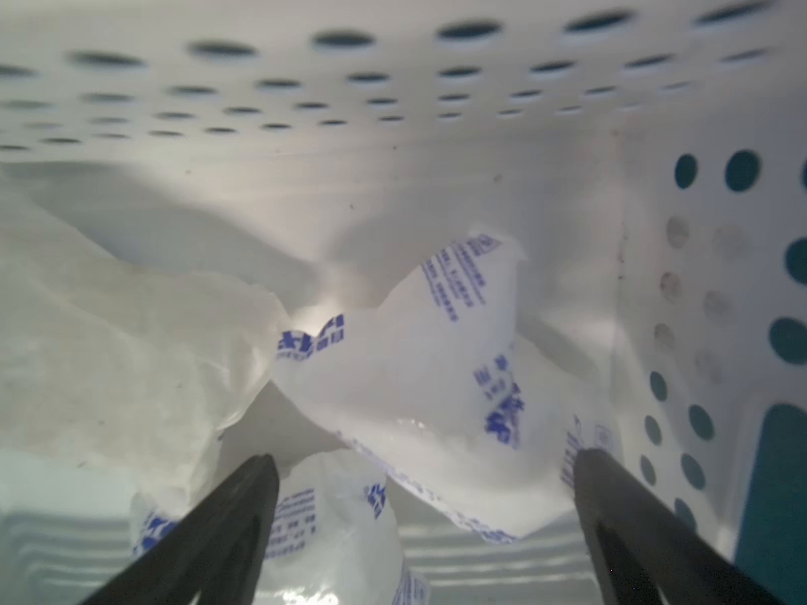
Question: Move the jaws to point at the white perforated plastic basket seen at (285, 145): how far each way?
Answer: 0.044 m to the left, 0.078 m up

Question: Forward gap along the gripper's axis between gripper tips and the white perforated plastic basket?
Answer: 0.046 m

